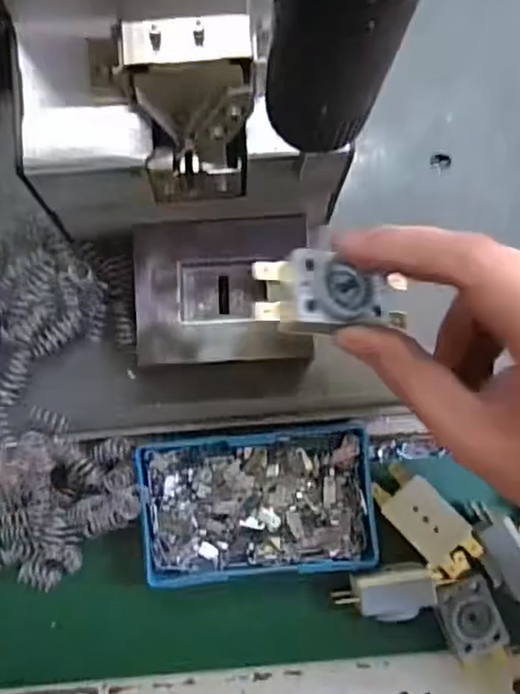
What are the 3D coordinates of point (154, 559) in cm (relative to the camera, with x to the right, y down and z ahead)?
(-5.4, 10.8, 31.2)

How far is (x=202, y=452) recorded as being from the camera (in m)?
0.32

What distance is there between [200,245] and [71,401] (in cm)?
9.7

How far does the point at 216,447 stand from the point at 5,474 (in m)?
0.11

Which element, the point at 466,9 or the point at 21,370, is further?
the point at 466,9

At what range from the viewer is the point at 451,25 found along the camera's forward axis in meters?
0.35

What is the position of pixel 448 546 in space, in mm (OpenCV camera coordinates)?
(93, 100, 312)

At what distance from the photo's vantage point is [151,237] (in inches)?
11.66

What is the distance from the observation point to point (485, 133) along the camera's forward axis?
0.34 metres

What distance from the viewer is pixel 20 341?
302 mm

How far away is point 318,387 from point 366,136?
132 millimetres

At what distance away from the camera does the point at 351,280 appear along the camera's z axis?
0.762 feet

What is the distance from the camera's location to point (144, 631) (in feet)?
1.05

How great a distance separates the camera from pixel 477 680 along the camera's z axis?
1.033ft

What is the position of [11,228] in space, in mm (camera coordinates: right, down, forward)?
(-123, -58, 314)

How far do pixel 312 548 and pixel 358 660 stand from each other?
0.215 ft

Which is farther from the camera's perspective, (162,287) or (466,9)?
(466,9)

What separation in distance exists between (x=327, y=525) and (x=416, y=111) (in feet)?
0.71

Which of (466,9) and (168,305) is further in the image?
(466,9)

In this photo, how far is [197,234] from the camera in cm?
30.2

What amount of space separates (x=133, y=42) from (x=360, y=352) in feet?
0.43
